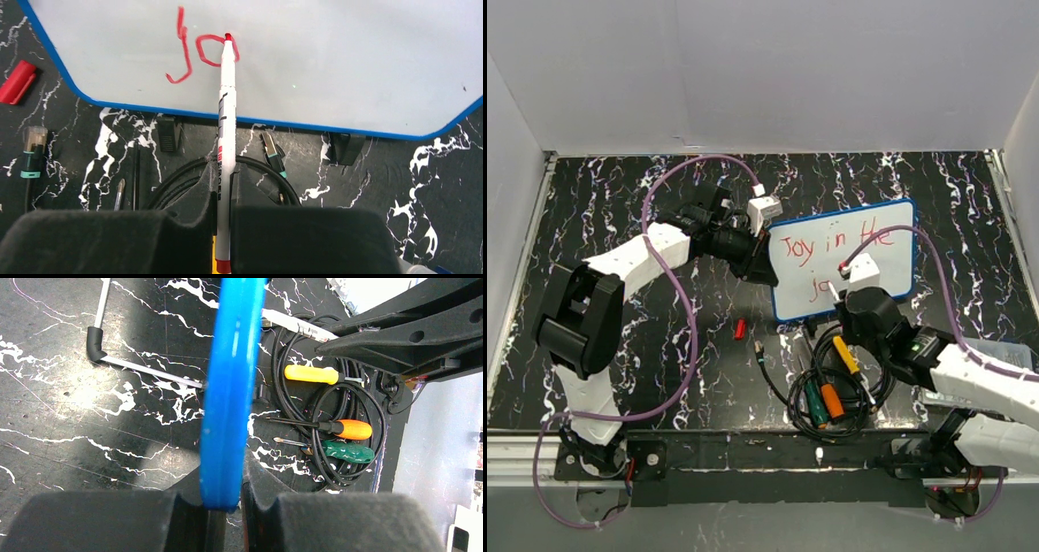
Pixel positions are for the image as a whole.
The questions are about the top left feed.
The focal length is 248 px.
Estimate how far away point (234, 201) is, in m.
0.087
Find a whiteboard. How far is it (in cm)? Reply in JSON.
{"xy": [341, 57], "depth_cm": 14.9}
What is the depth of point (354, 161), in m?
0.206
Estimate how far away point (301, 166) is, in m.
0.225
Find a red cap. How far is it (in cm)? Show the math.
Pixel: (17, 82)
Opposite edges: (4, 102), (31, 63)
Apparent size = sqrt((31 - 4)^2 + (102 - 63)^2) = 47 px
Actual size: about 4.0 cm
Depth = focal length * actual size / apparent size = 248 * 4.0 / 47 = 21.1 cm
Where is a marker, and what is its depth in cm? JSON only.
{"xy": [226, 114], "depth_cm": 13.5}
